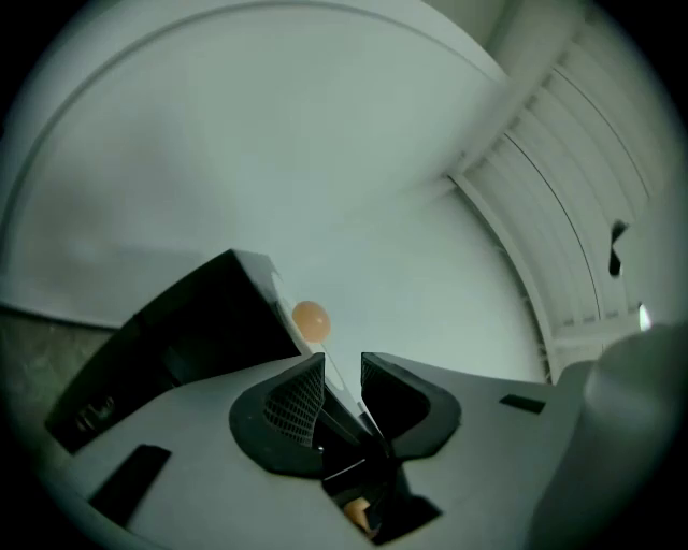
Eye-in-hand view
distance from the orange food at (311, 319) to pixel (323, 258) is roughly 79 centimeters
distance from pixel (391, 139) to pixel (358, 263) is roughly 67 centimeters
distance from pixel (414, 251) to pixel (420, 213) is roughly 35 centimeters
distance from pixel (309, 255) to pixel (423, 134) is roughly 90 centimeters
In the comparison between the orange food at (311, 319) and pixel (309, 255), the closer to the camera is the orange food at (311, 319).
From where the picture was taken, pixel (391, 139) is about 58 centimeters away.
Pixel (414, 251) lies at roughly 104 centimeters from the camera.
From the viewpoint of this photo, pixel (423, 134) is 63 centimeters away.
